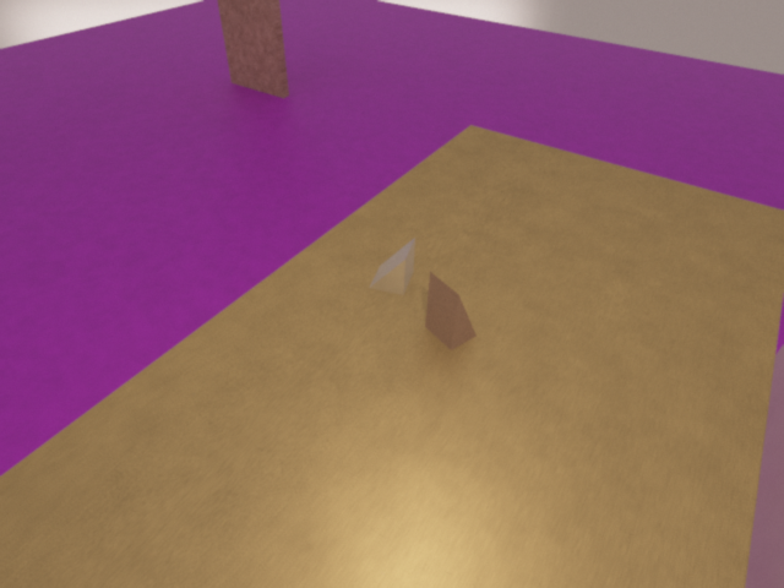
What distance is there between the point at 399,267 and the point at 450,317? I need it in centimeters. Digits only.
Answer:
12.5
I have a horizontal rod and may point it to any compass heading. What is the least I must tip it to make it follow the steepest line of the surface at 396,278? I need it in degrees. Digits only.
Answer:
90
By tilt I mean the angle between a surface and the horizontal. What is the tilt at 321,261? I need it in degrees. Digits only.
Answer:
0
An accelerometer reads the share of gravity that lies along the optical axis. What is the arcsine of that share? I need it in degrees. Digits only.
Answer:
41
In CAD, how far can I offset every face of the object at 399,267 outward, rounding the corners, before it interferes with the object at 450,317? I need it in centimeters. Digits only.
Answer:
7.2
